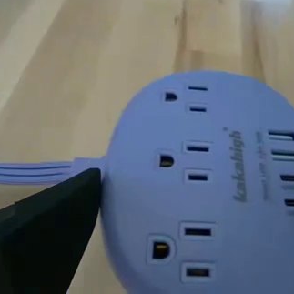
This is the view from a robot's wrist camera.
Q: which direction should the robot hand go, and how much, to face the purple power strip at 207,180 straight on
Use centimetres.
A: left: 0.3 cm, up: 0.1 cm
